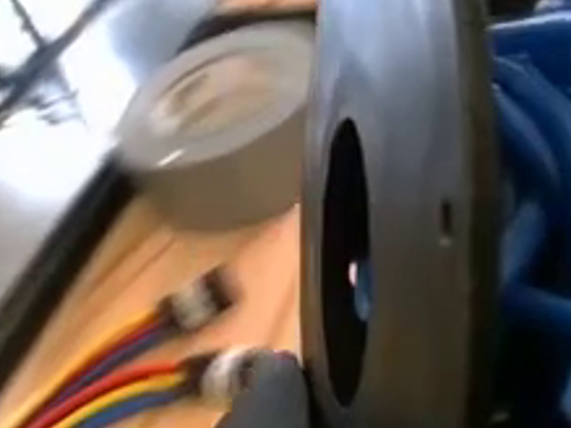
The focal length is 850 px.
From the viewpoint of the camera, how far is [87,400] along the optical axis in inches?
15.81

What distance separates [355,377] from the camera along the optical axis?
89mm

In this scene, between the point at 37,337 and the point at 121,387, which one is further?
the point at 37,337

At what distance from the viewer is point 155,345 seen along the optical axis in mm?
420

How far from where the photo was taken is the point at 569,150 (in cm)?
8.1

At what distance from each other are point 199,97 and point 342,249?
0.437 meters

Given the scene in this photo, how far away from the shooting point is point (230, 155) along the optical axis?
452mm

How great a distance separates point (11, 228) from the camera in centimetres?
218.1

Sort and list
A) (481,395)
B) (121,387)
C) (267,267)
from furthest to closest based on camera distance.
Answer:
(267,267), (121,387), (481,395)

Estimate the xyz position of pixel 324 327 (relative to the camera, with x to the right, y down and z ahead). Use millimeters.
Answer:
(4, 13, 97)

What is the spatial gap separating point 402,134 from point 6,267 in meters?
2.094

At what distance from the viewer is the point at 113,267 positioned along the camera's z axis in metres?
0.491

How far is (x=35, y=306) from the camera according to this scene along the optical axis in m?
0.469

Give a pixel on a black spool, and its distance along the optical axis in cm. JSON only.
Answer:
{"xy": [402, 257], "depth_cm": 7.1}

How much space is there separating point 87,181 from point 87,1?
9.648ft

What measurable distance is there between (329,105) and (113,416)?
32.7cm

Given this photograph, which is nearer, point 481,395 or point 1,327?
point 481,395

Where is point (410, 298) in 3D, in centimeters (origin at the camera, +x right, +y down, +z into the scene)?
(1.0, 0.7, 6.8)
